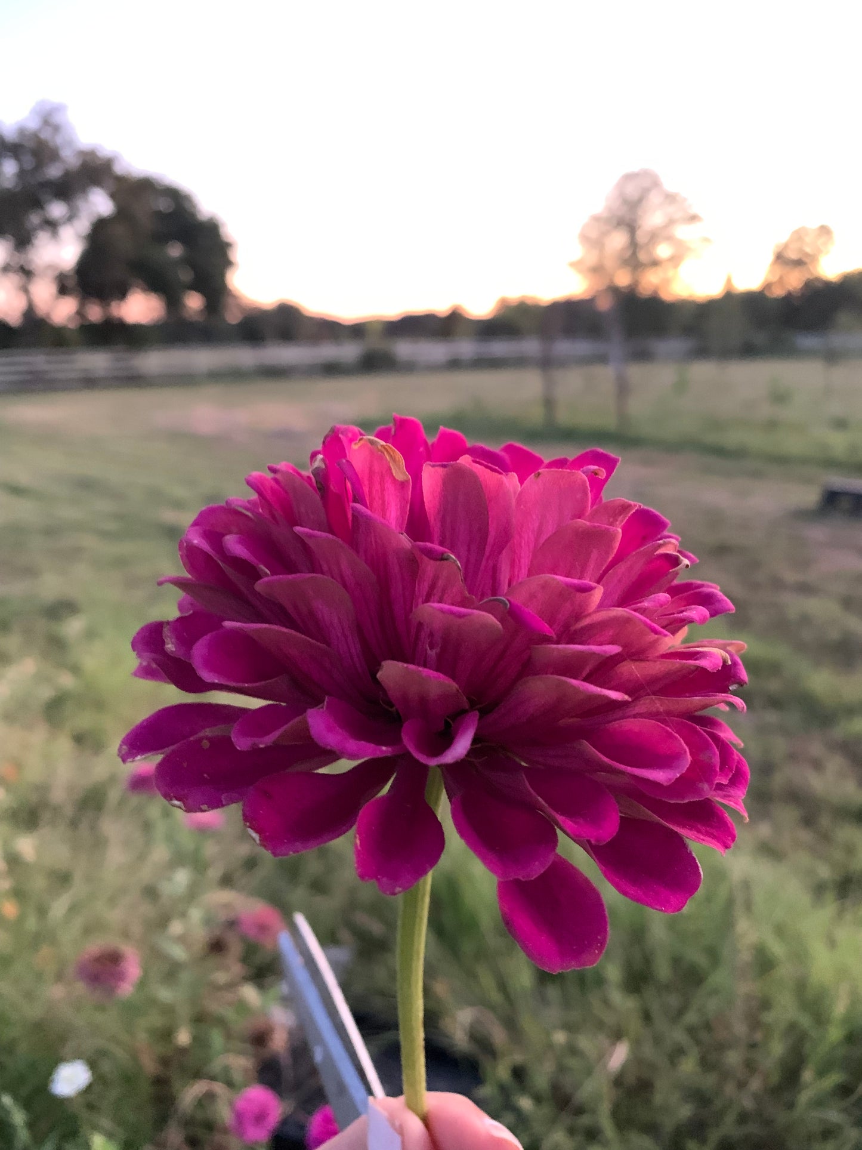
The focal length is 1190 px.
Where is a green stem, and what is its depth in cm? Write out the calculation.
Pixel: (415, 974)
Edges: (408, 1105), (432, 767)
Apparent span = √((432 - 408)² + (1105 - 767)²) = 339 px
Real span ≈ 5.4 cm
Depth = focal length · real span / apparent span = 1190 · 5.4 / 339 = 19.0 cm
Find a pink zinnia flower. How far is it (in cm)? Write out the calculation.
Pixel: (452, 675)
Edges: (172, 579), (746, 776)
Apparent span = √((746 - 172)² + (776 - 579)²) = 607 px
Real span ≈ 9.2 cm
Depth = focal length · real span / apparent span = 1190 · 9.2 / 607 = 18.0 cm
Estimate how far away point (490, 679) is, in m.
0.18
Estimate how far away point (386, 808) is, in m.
0.18
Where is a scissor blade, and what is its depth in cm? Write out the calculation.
Pixel: (322, 1036)
Edges: (281, 933), (354, 1119)
Apparent span = √((354 - 281)² + (1119 - 933)²) = 200 px
Real span ≈ 3.9 cm
Depth = focal length · real span / apparent span = 1190 · 3.9 / 200 = 23.2 cm
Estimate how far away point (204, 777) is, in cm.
17.7
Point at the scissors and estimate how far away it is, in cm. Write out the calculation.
Pixel: (327, 1024)
Edges: (294, 914), (361, 1115)
Apparent span = √((361 - 294)² + (1115 - 914)²) = 212 px
Real span ≈ 4.1 cm
Depth = focal length · real span / apparent span = 1190 · 4.1 / 212 = 23.0 cm
